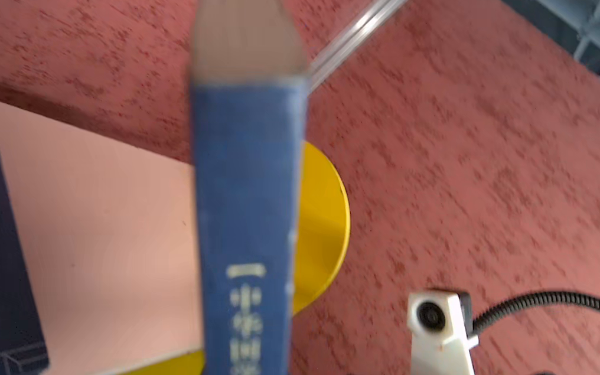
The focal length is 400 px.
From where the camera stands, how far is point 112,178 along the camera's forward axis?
337 millimetres

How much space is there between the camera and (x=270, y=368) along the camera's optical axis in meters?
0.054

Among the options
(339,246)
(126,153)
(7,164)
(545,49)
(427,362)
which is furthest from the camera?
(545,49)

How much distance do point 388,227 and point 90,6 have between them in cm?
65.9

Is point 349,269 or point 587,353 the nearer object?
point 587,353

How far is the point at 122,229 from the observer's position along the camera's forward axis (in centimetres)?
30.8

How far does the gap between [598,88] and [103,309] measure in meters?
0.843

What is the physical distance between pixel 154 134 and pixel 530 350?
75.5cm

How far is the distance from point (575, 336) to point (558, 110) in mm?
354

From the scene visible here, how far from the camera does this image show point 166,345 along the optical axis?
10.96 inches

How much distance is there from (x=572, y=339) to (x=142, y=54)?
2.672ft

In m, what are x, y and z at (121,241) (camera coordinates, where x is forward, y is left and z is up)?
(0.300, 0.141, -0.039)

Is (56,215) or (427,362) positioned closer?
(56,215)

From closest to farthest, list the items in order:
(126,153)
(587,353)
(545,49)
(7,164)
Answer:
(7,164) < (126,153) < (587,353) < (545,49)

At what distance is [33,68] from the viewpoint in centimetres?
48.5

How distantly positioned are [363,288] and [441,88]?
16.17 inches

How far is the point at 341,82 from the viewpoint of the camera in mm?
922

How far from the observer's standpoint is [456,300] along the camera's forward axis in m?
0.323

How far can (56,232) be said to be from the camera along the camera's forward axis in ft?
0.816

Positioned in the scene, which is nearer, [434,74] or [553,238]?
[553,238]

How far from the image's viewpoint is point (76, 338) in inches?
8.65

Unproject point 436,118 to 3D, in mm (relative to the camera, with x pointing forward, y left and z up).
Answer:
(845, -266, 133)

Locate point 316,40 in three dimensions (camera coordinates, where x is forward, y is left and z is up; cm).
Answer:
(85.5, -3.2, 29.8)
